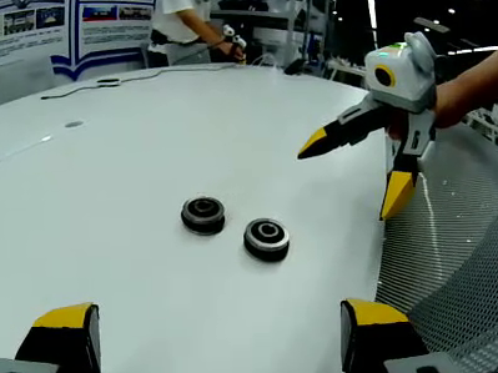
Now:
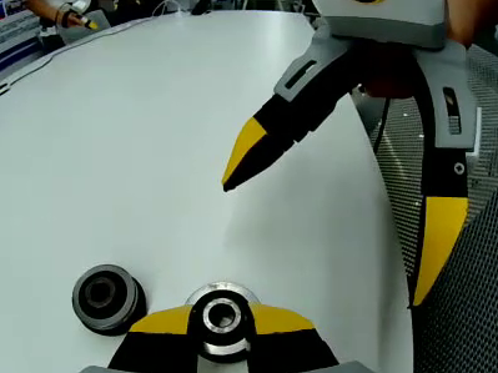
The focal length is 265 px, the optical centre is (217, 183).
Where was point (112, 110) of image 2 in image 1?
[216, 127]
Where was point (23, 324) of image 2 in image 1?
[132, 217]
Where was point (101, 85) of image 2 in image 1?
[207, 108]
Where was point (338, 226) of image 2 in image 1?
[347, 223]
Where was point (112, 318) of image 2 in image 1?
[207, 218]
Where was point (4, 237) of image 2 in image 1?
[125, 173]
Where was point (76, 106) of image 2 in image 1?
[187, 116]
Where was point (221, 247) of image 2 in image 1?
[274, 212]
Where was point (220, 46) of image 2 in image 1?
[303, 106]
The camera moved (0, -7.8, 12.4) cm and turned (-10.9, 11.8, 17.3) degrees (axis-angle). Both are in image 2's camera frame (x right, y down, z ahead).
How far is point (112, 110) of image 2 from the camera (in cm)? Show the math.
Same point in image 1: (216, 127)
Lens distortion: too large to triangulate
Depth ≈ 34.7 cm
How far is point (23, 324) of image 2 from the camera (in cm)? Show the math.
Same point in image 1: (132, 217)
Lens distortion: too large to triangulate
Depth ≈ 12.7 cm
